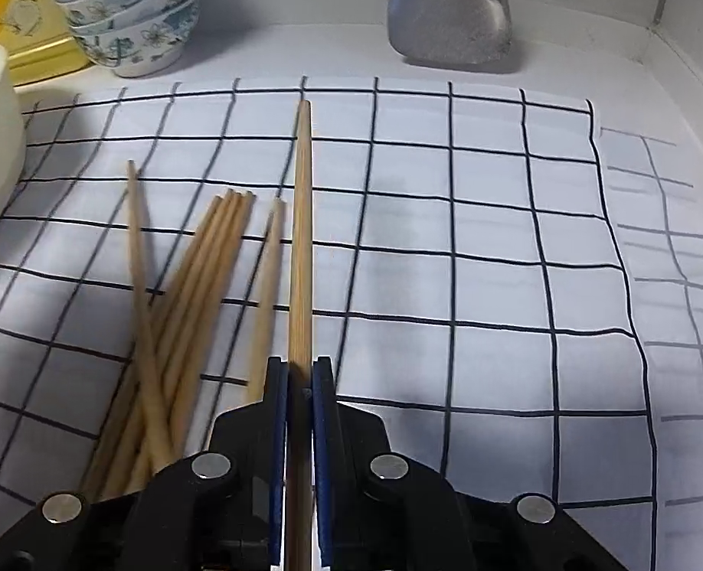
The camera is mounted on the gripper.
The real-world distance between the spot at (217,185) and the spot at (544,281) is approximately 7 in.
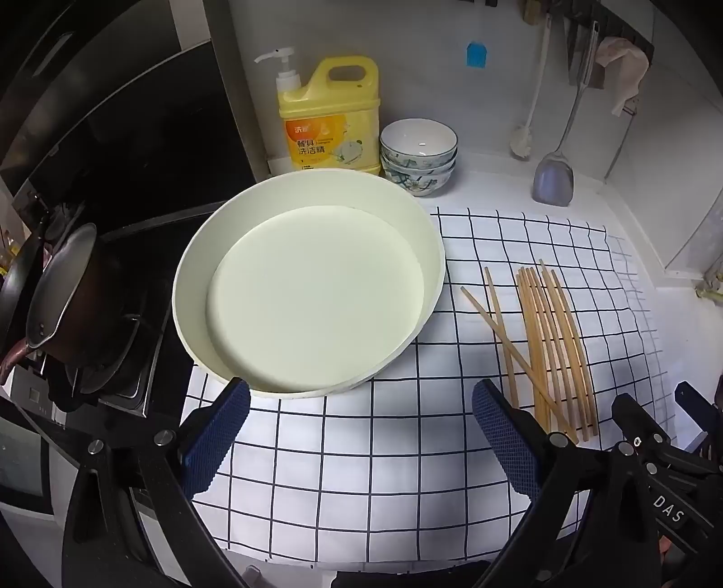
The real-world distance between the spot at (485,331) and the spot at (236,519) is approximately 14 in.
